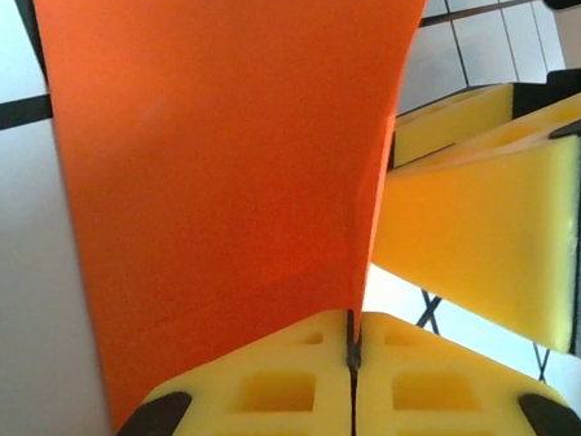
Tell me which way, left or right, the TCP should go for the partly orange paper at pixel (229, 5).

Left.

How far is the partly orange paper in front of your fingers, counting only the gripper's forward direction? Use cm.

About 5.2 cm.

